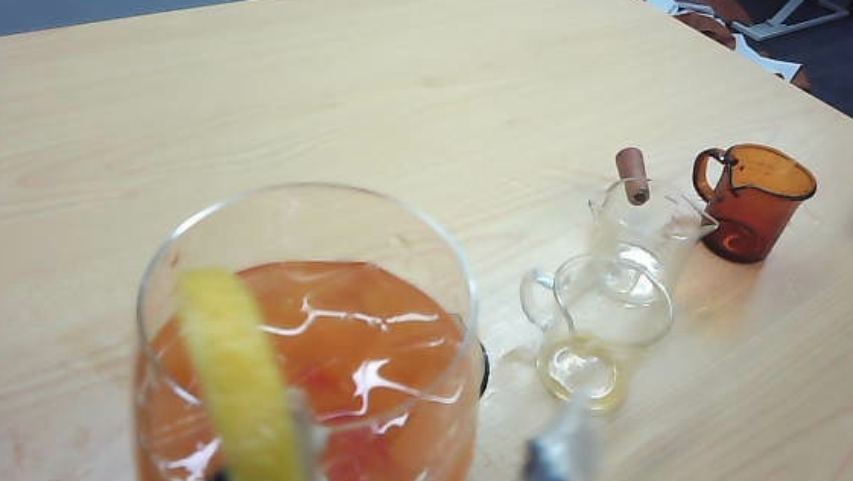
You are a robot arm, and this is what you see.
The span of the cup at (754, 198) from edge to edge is seventy-three millimetres.
